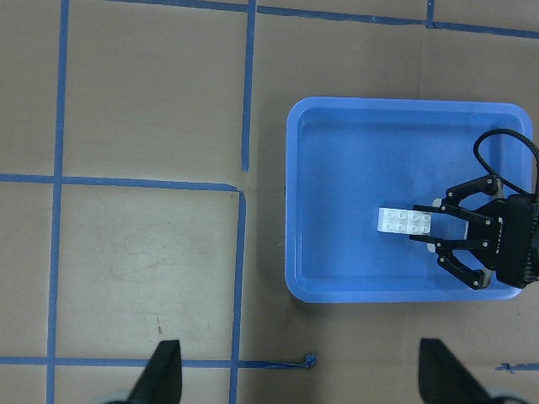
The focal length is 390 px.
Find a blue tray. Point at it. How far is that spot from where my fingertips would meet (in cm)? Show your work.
Where the fingertips would meet: at (301, 343), depth ≈ 16.0 cm
Blue tray: at (362, 155), depth ≈ 53.8 cm
Forward = object depth - fingertip depth = 53.8 - 16.0 = 37.8 cm
Right of the fingertips ≈ 11.3 cm
Down from the fingertips ≈ -12.4 cm
Straight-line distance = √(forward² + right² + down²) = √(37.8² + 11.3² + (-12.4)²) = 41.4 cm
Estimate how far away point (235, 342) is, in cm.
53.0
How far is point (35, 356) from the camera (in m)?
0.511
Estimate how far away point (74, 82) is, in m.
0.507
